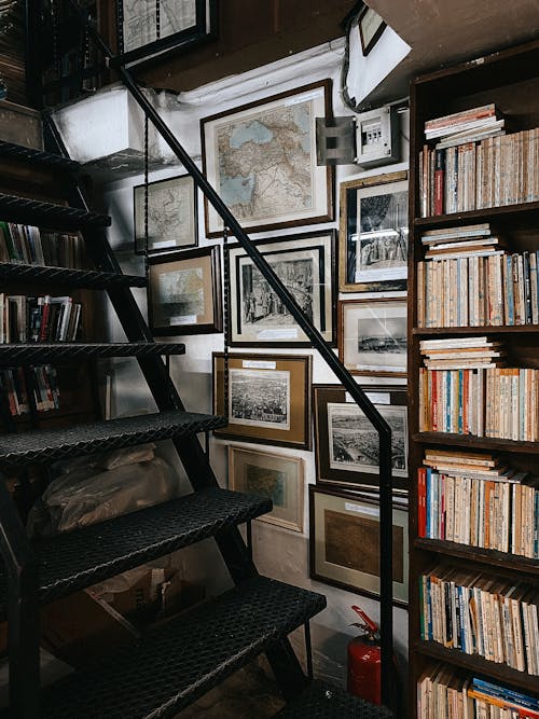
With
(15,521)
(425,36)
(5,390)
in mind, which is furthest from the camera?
(5,390)

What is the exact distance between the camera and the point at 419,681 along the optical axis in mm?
1692

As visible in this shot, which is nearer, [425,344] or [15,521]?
[15,521]

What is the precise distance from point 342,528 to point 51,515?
43.4 inches

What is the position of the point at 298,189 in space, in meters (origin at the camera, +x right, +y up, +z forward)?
(0.11, 0.67, 2.15)

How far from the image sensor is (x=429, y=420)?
168 centimetres

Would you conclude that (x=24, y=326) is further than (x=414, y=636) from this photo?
Yes

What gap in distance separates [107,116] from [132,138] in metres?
0.17

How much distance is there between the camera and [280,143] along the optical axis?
219cm

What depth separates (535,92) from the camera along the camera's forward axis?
5.43ft

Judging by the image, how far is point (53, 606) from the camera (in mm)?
1852

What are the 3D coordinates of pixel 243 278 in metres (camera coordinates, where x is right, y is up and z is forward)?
(-0.11, 0.35, 2.38)

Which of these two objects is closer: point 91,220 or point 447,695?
point 447,695

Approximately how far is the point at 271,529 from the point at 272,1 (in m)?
2.03

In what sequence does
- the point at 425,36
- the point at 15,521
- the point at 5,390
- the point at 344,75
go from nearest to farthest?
the point at 15,521, the point at 425,36, the point at 344,75, the point at 5,390

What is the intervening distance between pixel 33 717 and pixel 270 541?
5.10ft

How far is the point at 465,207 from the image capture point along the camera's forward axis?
1606 mm

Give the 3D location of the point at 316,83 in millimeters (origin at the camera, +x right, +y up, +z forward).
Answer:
(177, 1043, 2068)

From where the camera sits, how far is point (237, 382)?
241cm

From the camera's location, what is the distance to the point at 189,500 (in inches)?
67.6

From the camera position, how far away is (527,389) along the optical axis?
153 centimetres

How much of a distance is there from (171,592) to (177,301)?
128 cm

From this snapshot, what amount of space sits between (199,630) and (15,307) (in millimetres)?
1630
